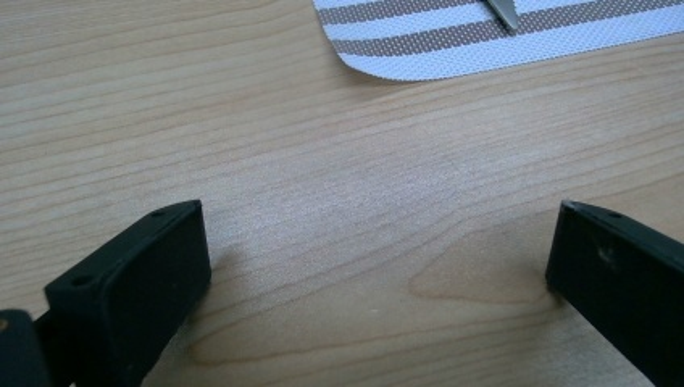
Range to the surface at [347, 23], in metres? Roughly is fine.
~0.14 m.
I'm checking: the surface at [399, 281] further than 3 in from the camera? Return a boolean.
True
